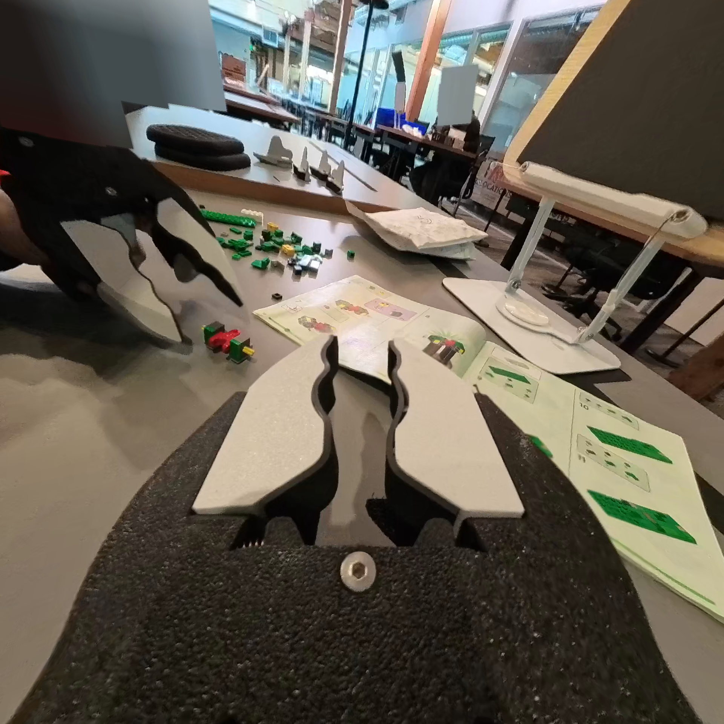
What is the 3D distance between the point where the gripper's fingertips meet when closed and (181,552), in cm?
10.4

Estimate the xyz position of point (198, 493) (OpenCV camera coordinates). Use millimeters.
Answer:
(-35, 28, 65)

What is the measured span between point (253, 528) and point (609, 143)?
46.9 cm

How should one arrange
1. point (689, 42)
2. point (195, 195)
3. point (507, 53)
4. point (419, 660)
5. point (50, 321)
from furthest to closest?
point (507, 53) → point (195, 195) → point (689, 42) → point (50, 321) → point (419, 660)

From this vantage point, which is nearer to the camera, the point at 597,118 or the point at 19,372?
the point at 19,372

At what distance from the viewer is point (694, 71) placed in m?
0.278

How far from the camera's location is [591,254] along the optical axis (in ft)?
5.926

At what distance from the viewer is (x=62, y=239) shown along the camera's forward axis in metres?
0.181

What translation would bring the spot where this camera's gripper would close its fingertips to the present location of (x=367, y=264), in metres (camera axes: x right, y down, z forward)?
(0.008, -0.138, 0.317)

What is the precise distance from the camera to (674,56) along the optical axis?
0.960 feet

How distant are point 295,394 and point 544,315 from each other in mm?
450

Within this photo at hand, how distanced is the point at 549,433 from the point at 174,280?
0.373 metres

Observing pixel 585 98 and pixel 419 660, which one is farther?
pixel 585 98

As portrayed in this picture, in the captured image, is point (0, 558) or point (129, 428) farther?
point (129, 428)

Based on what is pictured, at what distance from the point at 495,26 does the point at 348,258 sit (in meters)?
6.783

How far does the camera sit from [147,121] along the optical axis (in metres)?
0.787

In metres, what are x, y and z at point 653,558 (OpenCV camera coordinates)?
(0.179, 0.121, 0.186)

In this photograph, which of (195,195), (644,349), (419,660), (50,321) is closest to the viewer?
(419,660)

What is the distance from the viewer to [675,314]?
9.557ft

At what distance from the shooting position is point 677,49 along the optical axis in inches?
11.46

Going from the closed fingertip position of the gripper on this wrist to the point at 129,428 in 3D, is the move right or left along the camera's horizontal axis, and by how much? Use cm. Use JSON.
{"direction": "left", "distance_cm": 13.3}

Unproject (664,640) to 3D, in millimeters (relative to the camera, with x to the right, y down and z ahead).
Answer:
(155, 142, 155)

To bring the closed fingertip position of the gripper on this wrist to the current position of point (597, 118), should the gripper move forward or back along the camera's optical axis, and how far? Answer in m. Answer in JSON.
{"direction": "forward", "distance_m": 0.195}

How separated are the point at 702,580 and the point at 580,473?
0.254ft

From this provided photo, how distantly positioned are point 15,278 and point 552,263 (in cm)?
458.9

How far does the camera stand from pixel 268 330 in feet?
0.908

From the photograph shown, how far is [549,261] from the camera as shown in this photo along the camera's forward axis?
382.4cm
